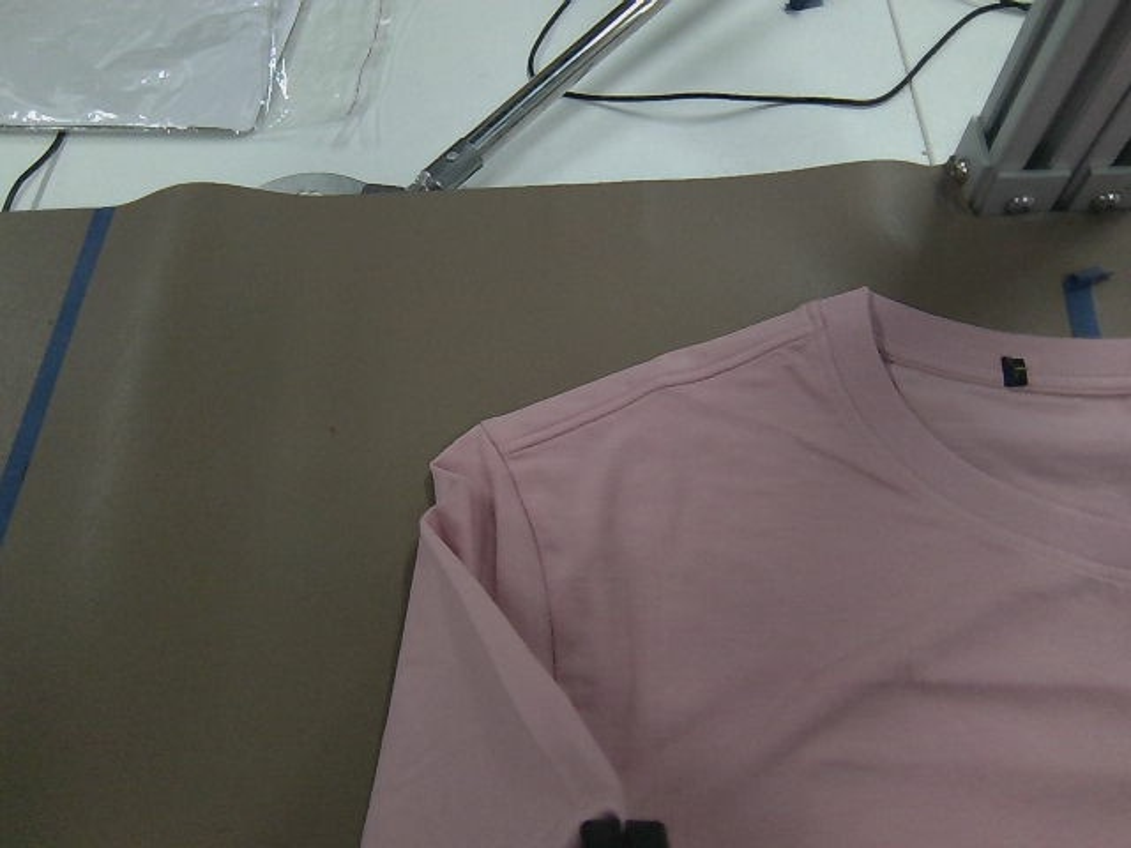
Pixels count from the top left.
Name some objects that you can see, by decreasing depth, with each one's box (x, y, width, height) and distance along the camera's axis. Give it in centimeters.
- clear plastic bag: [0, 0, 300, 132], 56.9 cm
- clear plastic bag: [263, 0, 128, 129], 55.6 cm
- metal pole: [408, 0, 258, 191], 47.0 cm
- blue tape strip: [1064, 267, 48, 72], 30.6 cm

